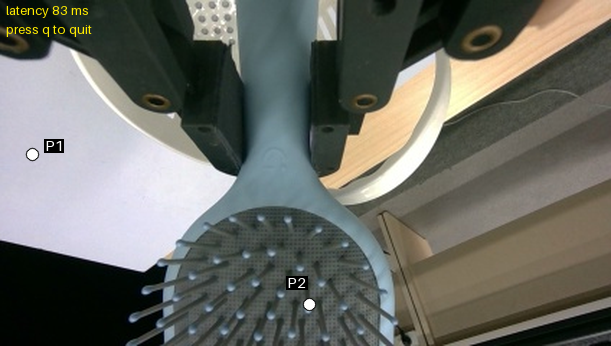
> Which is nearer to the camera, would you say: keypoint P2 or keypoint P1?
keypoint P2
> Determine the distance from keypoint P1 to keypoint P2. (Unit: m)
0.321 m
